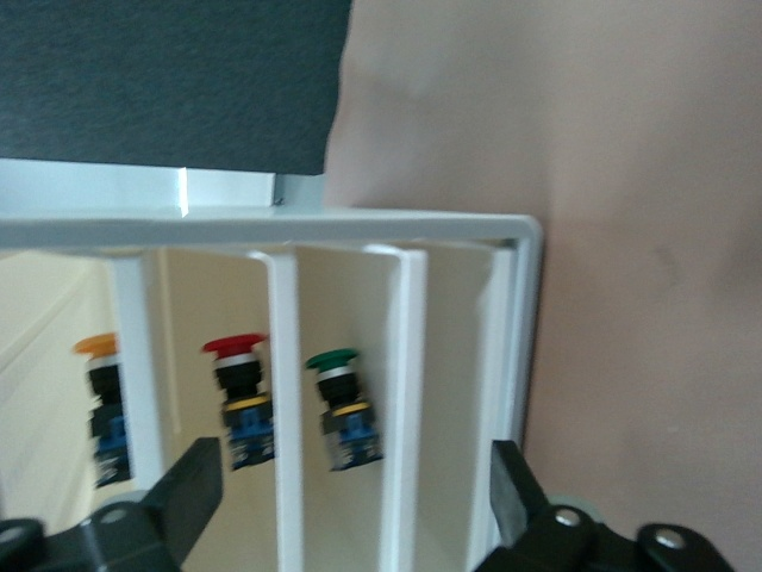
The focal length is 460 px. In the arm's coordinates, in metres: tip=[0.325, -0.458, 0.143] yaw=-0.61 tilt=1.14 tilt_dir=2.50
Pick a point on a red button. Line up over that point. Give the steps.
Red button: pixel (238, 399)
Where the gripper would land: (637, 404)
Error right in the image ~ -0.178 m
Error up in the image ~ -0.021 m
Image right, in the arm's axes = (cos(yaw), sin(yaw)) = (cos(-0.61), sin(-0.61)) = (0.820, -0.573)
Image up, in the arm's axes = (-sin(yaw), cos(yaw)) = (0.573, 0.820)
Move = error right * image right + error up * image up = -0.178 * (0.820, -0.573) + (-0.021) * (0.573, 0.820) = (-0.158, 0.085) m
New position = tip + move = (0.325, -0.458) + (-0.158, 0.085) = (0.167, -0.373) m
Length of the move = sqrt((-0.158)**2 + 0.085**2) = 0.179 m
Lined up before moving (within 0.02 m)? 0.179 >= 0.02, so no
